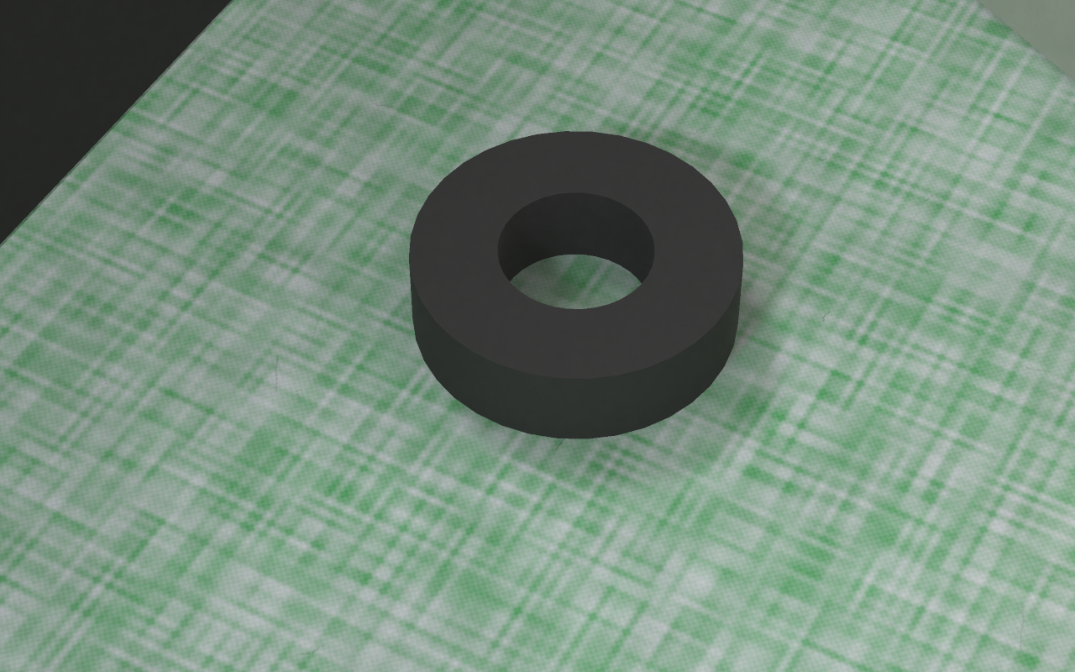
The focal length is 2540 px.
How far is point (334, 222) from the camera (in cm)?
54.7
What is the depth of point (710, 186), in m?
0.528
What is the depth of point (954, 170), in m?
0.557
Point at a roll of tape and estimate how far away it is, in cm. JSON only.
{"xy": [575, 350], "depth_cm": 49.9}
